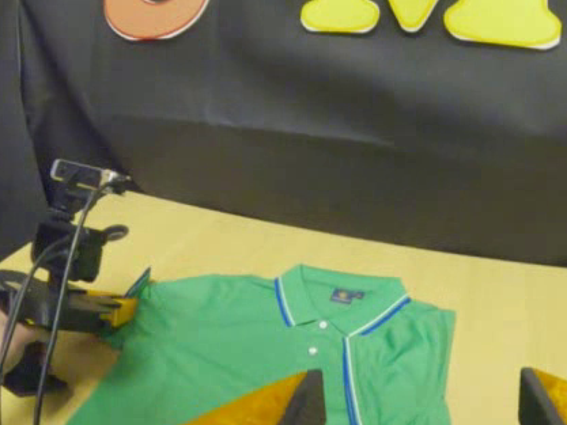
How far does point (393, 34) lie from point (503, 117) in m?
0.19

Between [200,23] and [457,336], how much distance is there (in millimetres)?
636

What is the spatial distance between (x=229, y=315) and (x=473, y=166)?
0.39 meters

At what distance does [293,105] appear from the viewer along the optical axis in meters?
0.62

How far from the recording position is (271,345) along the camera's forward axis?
481 millimetres

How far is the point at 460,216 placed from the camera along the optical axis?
1.952 ft

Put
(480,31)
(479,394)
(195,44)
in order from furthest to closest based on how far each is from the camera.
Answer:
(195,44) > (480,31) > (479,394)

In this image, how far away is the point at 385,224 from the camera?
0.66 meters

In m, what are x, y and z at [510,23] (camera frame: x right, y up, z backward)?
(0.263, 0.267, -0.433)

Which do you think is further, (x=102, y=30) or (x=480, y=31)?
(x=102, y=30)

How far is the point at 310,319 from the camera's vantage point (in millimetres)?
515

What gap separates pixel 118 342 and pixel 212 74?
18.27 inches

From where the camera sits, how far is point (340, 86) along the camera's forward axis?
57.8 centimetres

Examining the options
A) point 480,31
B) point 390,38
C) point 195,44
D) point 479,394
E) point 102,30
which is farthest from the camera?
point 102,30

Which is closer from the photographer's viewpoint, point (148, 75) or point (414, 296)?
point (414, 296)

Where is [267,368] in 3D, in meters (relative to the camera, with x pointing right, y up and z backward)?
(-0.027, -0.191, -0.450)

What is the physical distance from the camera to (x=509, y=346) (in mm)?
433

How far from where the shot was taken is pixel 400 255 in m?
0.64

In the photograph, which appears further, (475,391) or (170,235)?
(170,235)

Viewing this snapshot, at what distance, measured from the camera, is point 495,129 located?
0.50 metres

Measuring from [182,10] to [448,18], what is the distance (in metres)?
0.43

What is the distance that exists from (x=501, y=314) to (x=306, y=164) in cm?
37.3

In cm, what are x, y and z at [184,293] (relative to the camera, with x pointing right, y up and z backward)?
(-14.0, -12.3, -57.6)
